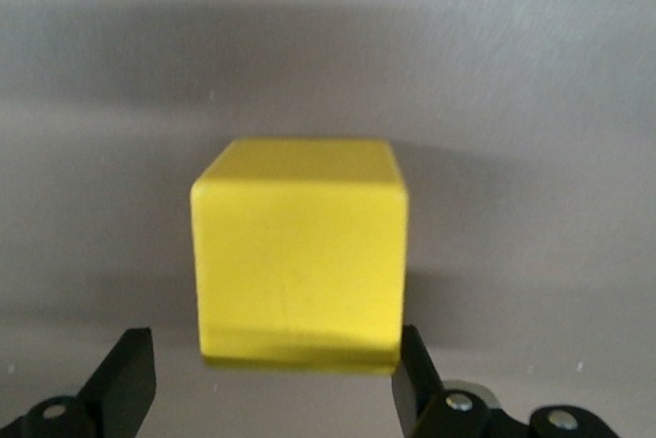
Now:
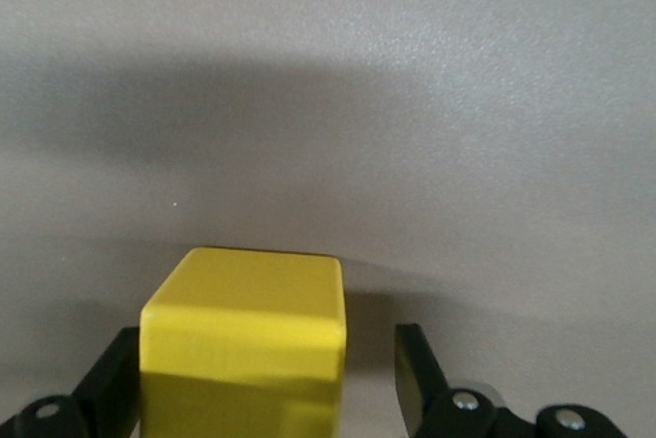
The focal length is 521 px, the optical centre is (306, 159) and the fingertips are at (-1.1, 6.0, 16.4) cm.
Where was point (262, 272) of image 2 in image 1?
[310, 153]
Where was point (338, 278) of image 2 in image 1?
[389, 154]
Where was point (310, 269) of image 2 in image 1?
[359, 148]
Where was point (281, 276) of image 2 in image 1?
[330, 154]
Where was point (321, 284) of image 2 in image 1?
[373, 158]
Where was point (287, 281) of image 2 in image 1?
[338, 158]
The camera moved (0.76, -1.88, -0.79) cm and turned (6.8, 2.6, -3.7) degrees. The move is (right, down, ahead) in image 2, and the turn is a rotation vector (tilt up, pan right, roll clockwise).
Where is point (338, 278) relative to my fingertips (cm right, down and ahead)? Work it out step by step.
Same point in image 1: (389, 154)
Lens distortion: small
Corrected for the turn = (389, 154) rotated by (-6.8, -2.6, 3.7) degrees = (364, 220)
Parallax in y = 220 - 278 = -58 px
Pixels from centre = 220 - 159 = 61 px
Depth = (focal length * move down - pixels from centre * move ahead) / parallax = (521 * (-1.88) - 61 * (-0.79)) / (-58) = (-979.48 - (-48.19)) / (-58) = -931.29 / (-58) = 16.1 cm
Right of the camera = (x - centre x) * depth / focal length = (338 - 306) * 16.1 / 521 = 1.0 cm
Down from the camera = (y - centre y) * depth / focal length = (278 - 159) * 16.1 / 521 = 3.7 cm
Offset = (right, down, depth) - fingertips = (1.0, 3.7, 16.1) - (-1.1, 6.0, 16.4) = (2.1, -2.3, -0.3) cm
Between the fingers? no
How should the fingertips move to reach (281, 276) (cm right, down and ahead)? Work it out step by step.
Same point in image 1: (330, 154)
Lens distortion: small
Corrected for the turn = (330, 154) rotated by (-6.8, -2.6, 3.7) degrees = (305, 217)
Parallax in y = 217 - 276 = -59 px
Pixels from centre = 217 - 159 = 58 px
Depth = (focal length * move down - pixels from centre * move ahead) / parallax = (521 * (-1.88) - 58 * (-0.79)) / (-59) = (-979.48 - (-45.82)) / (-59) = -933.66 / (-59) = 15.8 cm
Right of the camera = (x - centre x) * depth / focal length = (281 - 306) * 15.8 / 521 = -0.8 cm
Down from the camera = (y - centre y) * depth / focal length = (276 - 159) * 15.8 / 521 = 3.5 cm
Offset = (right, down, depth) - fingertips = (-0.8, 3.5, 15.8) - (-1.1, 6.0, 16.4) = (0.3, -2.5, -0.6) cm
Between the fingers? no
